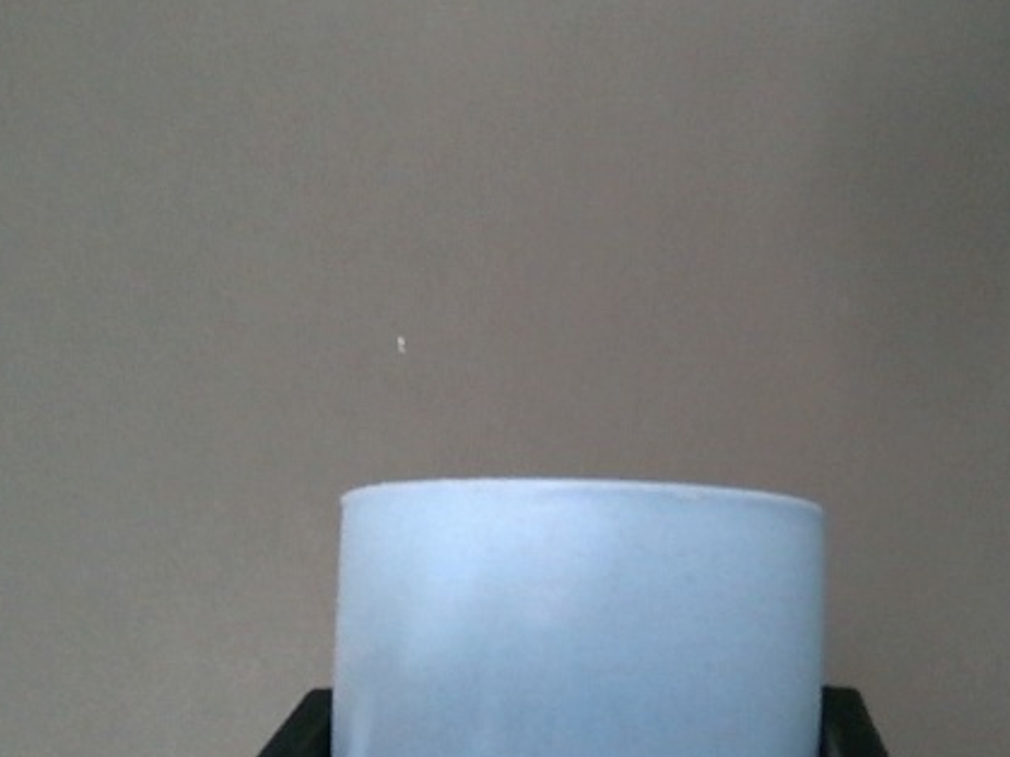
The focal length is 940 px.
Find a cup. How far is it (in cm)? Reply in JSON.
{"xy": [579, 661], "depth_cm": 11.4}
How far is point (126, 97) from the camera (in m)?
0.41
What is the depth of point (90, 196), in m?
0.41
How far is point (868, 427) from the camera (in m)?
0.43
